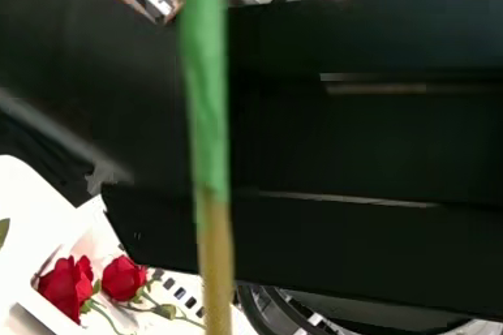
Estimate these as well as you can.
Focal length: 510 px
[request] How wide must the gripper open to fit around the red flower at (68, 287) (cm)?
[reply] 5.8
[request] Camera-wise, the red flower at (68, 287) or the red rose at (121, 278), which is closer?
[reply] red flower
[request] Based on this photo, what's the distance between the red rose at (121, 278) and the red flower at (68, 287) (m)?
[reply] 0.153
